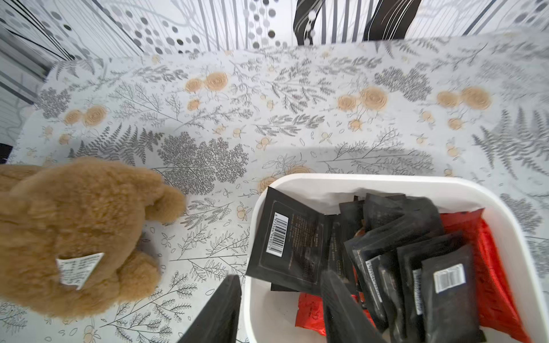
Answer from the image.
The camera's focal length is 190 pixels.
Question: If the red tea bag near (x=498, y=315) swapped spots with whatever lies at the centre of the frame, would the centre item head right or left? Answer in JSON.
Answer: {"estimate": "right"}

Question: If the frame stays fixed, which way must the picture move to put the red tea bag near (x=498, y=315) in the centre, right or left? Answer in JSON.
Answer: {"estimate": "left"}

